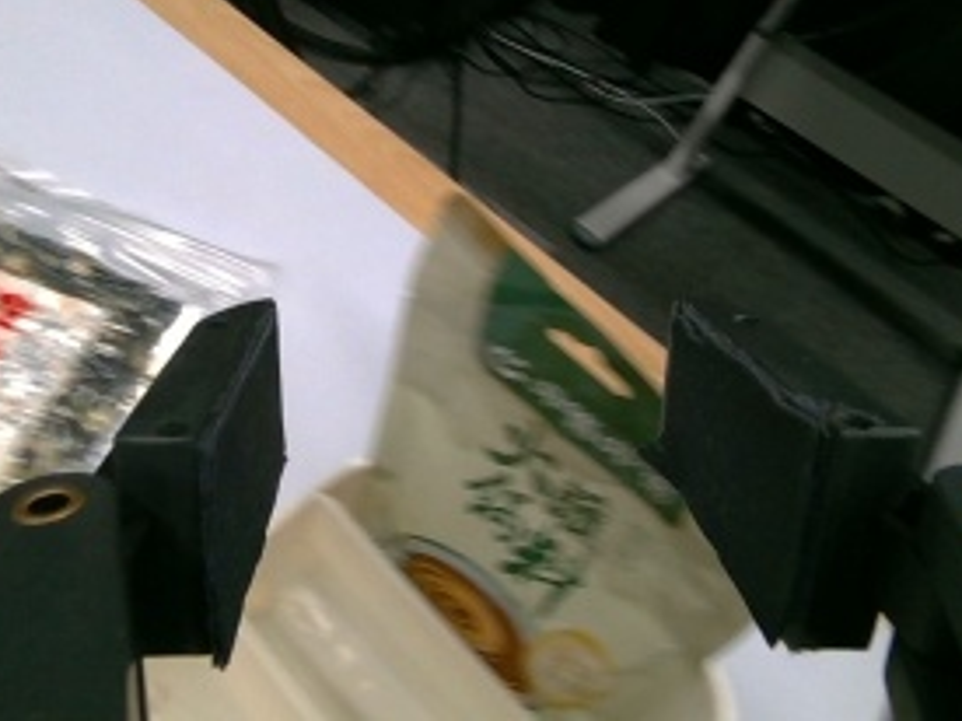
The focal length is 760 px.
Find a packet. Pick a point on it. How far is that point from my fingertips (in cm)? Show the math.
Where the fingertips would meet: at (468, 346), depth ≈ 11.2 cm
Packet: at (508, 502), depth ≈ 24.0 cm
Ahead = object depth - fingertip depth = 24.0 - 11.2 = 12.8 cm
Right of the fingertips ≈ 2.3 cm
Down from the fingertips ≈ 5.7 cm
Total distance = √(ahead² + right² + down²) = √(12.8² + 2.3² + 5.7²) = 14.2 cm
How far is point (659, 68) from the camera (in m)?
2.063
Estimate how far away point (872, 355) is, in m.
1.548
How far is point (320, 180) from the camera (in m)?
0.452
